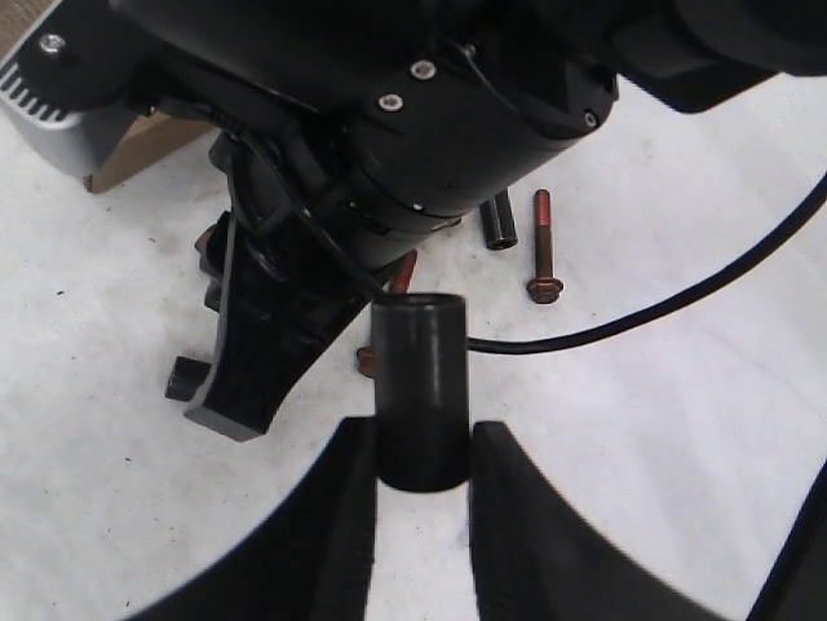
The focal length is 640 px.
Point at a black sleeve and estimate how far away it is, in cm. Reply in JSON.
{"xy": [421, 375], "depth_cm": 11.4}
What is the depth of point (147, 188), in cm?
29.6
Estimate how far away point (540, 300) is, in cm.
35.8
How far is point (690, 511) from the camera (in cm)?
35.8
